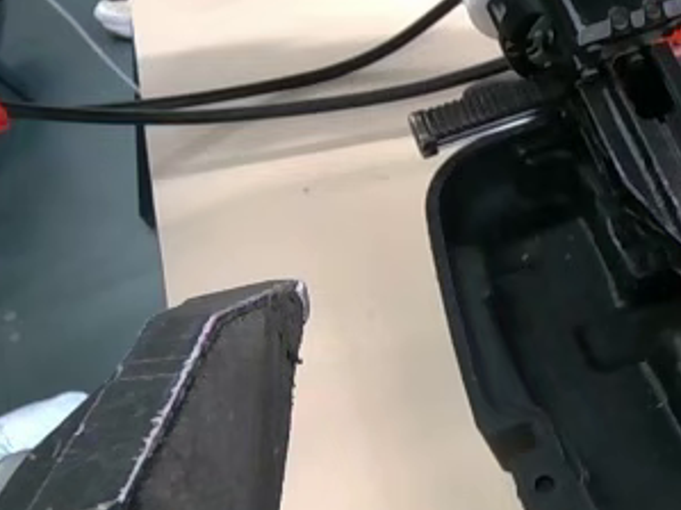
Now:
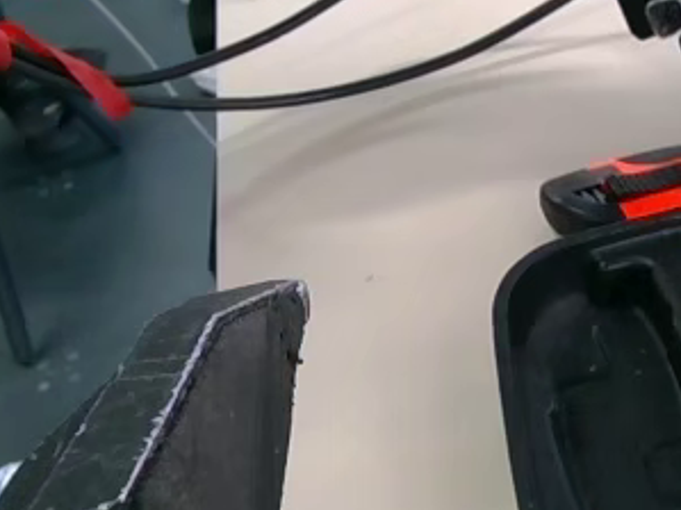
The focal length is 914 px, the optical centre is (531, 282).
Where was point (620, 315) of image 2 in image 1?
[547, 203]
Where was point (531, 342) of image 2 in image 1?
[465, 235]
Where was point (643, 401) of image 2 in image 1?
[574, 282]
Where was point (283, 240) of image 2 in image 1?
[216, 162]
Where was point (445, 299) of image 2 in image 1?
[380, 205]
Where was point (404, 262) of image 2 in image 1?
[337, 174]
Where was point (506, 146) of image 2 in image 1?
[427, 55]
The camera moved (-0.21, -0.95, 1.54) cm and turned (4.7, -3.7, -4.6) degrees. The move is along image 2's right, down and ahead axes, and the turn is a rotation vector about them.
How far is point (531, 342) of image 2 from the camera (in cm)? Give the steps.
Match in image 1: (465, 235)
Lens distortion: small
Corrected for the turn = (465, 235) rotated by (-4.7, 3.7, 4.6) degrees = (525, 307)
Disparity in y = 307 - 342 = -35 px
Pixels from centre = 307 - 282 = 25 px
Depth = (focal length * move down - pixels from centre * move ahead) / disparity = (914 * (-0.95) - 25 * 1.54) / (-35) = (-868.3 - 38.5) / (-35) = -906.8 / (-35) = 25.9 cm
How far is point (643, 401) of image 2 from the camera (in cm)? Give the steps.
Match in image 1: (574, 282)
Lens distortion: small
Corrected for the turn = (574, 282) rotated by (-4.7, 3.7, 4.6) degrees = (630, 363)
Disparity in y = 363 - 401 = -38 px
Pixels from centre = 363 - 282 = 81 px
Depth = (focal length * move down - pixels from centre * move ahead) / disparity = (914 * (-0.95) - 81 * 1.54) / (-38) = (-868.3 - 124.74) / (-38) = -993.04 / (-38) = 26.1 cm
